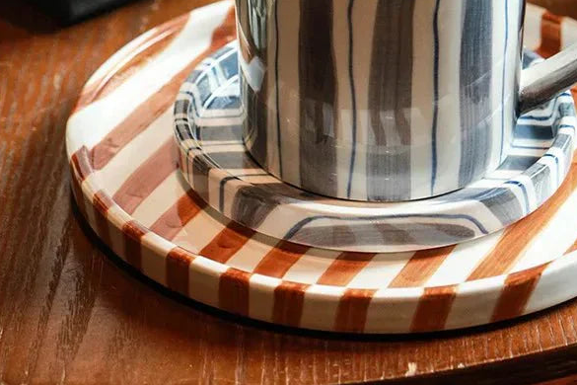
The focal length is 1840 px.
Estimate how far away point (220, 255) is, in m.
0.54
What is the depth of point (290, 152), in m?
0.55
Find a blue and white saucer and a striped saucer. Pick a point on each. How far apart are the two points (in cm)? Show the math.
Blue and white saucer: at (356, 219), depth ≈ 53.5 cm
Striped saucer: at (352, 281), depth ≈ 52.7 cm
Difference in the image plane ≈ 1.7 cm
Depth difference = 53.5 − 52.7 = 0.8 cm
Total distance = √(difference in the image plane² + depth difference²) = √(1.7² + 0.8²) = 1.9 cm
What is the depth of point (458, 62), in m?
0.53
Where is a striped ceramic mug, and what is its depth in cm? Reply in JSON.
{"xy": [397, 25], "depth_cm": 51.4}
